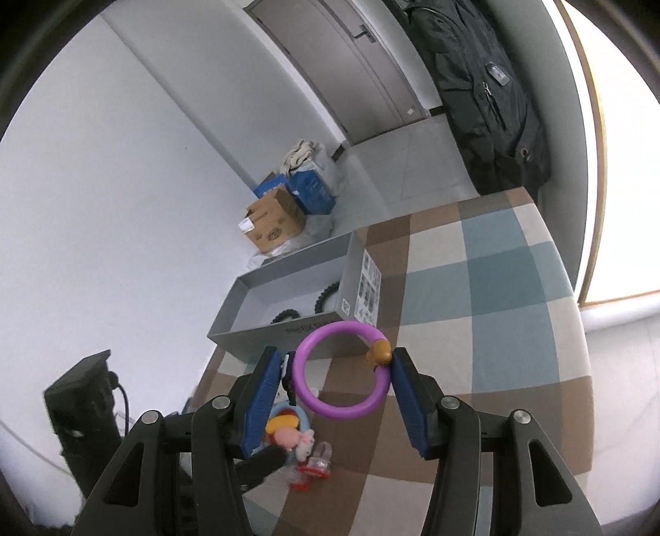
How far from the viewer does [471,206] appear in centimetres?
25.3

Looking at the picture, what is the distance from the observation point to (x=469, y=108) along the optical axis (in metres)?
0.282

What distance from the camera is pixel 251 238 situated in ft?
4.022

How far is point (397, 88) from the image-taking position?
5.639ft

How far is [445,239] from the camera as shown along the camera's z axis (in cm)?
24.8

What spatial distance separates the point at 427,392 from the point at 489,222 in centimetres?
21.9

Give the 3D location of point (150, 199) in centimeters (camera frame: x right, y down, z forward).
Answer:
(-82.2, -38.4, 85.4)

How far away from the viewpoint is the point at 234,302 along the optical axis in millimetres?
311

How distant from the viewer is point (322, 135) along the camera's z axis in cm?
208.5

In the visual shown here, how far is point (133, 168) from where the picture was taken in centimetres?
77.0

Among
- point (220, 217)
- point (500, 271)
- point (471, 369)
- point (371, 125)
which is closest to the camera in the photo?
point (471, 369)

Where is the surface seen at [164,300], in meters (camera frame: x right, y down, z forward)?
(-0.730, 0.059, 0.900)

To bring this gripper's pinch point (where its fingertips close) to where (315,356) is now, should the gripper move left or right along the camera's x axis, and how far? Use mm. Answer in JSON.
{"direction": "left", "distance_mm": 21}

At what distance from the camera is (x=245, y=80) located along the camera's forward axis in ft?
4.385

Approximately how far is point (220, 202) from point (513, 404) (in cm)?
136.4

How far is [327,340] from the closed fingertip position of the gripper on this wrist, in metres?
0.080

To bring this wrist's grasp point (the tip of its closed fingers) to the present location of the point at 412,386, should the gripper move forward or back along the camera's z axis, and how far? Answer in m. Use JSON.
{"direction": "back", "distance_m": 0.045}

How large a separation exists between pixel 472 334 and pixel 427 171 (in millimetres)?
1311

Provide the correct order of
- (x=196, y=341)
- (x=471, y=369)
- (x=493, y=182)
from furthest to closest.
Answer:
1. (x=196, y=341)
2. (x=493, y=182)
3. (x=471, y=369)

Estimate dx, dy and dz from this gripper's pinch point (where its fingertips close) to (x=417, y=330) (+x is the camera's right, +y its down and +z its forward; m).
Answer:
(0.065, -0.001, 0.071)

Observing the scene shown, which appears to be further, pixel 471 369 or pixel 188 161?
pixel 188 161

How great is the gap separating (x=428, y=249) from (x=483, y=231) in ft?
0.206

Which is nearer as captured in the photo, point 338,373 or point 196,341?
point 338,373

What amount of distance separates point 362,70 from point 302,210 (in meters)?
1.601

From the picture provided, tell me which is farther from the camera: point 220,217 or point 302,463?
point 220,217

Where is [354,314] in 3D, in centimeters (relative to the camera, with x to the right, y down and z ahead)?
(1.4, 2.1, 19.7)

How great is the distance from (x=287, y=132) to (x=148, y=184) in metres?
1.209
